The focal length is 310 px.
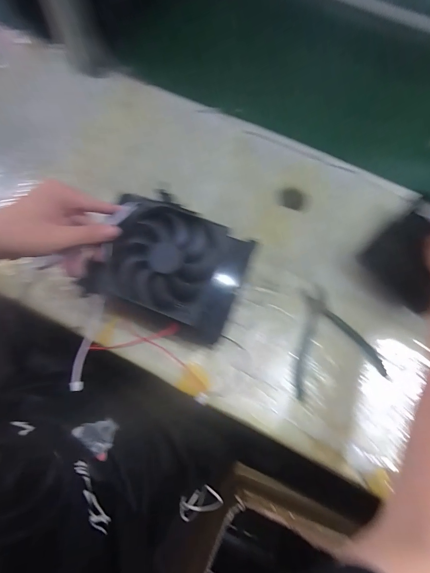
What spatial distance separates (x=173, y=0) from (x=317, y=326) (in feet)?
3.07

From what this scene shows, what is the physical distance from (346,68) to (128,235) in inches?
31.11

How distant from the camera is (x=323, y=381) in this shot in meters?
0.39

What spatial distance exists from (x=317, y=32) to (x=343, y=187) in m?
0.53

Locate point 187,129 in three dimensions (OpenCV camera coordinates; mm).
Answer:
(-46, -259, 510)

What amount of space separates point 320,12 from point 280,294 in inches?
27.94

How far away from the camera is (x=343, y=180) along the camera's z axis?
1.582ft

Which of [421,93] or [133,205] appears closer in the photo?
[133,205]

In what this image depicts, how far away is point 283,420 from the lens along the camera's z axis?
372 millimetres

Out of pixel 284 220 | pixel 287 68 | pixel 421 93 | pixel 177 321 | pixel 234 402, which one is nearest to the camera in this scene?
pixel 177 321

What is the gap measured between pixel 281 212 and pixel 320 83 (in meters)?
0.60

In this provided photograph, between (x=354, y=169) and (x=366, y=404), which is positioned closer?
(x=366, y=404)

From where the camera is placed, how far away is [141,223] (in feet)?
1.17

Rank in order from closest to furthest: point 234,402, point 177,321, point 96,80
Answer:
point 177,321 → point 234,402 → point 96,80

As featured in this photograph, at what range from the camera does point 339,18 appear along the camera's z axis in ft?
2.34

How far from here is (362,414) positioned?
0.38m

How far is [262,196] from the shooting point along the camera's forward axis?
473 millimetres

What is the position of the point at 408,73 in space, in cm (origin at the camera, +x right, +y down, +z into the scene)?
(45.8, -50.5, 75.2)

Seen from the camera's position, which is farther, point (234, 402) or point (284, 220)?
point (284, 220)

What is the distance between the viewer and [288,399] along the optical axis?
381 millimetres

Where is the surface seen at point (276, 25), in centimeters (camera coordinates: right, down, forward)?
(15.2, -64.5, 77.9)

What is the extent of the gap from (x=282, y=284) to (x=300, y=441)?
20.0 centimetres
